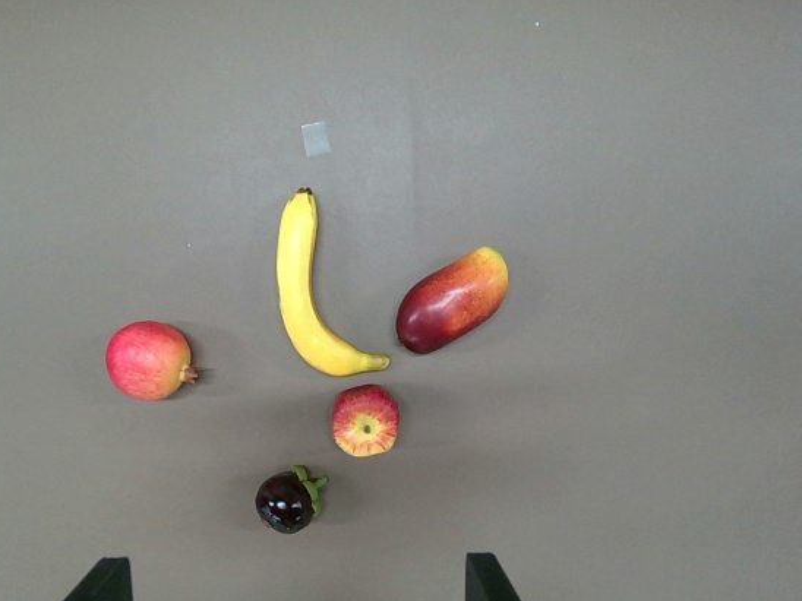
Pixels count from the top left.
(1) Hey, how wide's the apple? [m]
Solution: around 0.061 m
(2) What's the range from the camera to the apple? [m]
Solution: around 0.526 m
